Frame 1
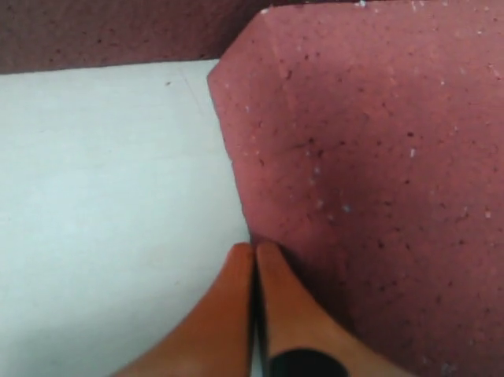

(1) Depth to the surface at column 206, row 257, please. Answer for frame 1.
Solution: 5.2 in
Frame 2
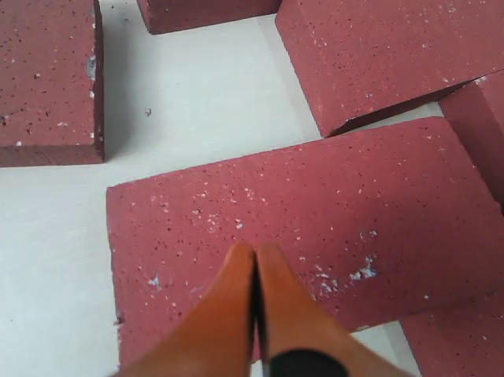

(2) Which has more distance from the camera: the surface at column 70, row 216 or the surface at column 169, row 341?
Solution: the surface at column 70, row 216
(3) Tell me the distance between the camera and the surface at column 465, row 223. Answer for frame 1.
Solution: 4.6 in
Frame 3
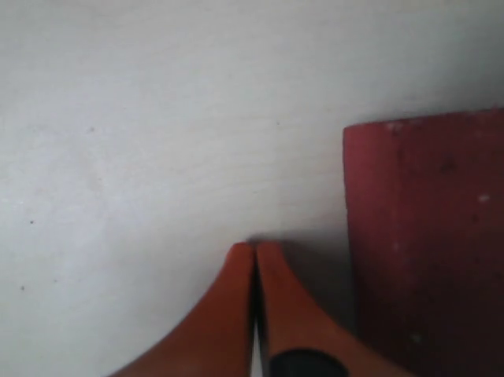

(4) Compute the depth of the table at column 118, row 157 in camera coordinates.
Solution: 5.0 in
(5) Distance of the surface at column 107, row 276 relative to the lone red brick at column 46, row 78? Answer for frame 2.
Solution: 5.4 in
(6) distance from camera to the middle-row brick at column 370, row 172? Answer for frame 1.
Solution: 4.1 in
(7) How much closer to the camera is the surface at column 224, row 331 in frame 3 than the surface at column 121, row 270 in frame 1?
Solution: 1.9 in
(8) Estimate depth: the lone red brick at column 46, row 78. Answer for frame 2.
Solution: 9.6 in
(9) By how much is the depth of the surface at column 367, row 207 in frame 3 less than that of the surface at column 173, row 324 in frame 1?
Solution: 0.8 in
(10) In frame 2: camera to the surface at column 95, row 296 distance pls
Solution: 10.5 in
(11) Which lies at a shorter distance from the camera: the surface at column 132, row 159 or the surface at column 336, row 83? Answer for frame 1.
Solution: the surface at column 336, row 83
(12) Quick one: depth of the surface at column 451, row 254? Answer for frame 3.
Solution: 3.3 in
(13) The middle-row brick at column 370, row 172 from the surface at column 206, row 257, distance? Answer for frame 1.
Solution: 2.4 in
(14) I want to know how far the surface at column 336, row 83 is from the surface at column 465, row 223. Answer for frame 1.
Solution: 2.2 in
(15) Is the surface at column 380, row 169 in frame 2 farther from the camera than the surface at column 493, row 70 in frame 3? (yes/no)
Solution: yes
